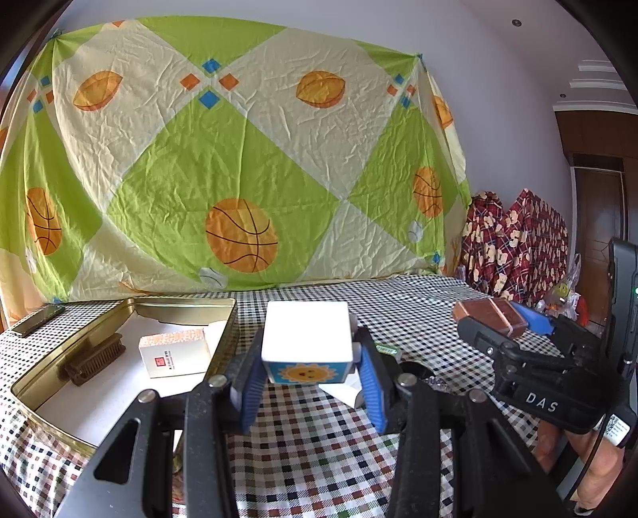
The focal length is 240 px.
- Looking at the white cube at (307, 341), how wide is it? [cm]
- 3.8 centimetres
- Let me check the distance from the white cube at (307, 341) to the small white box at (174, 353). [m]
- 0.194 metres
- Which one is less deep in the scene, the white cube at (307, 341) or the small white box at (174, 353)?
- the white cube
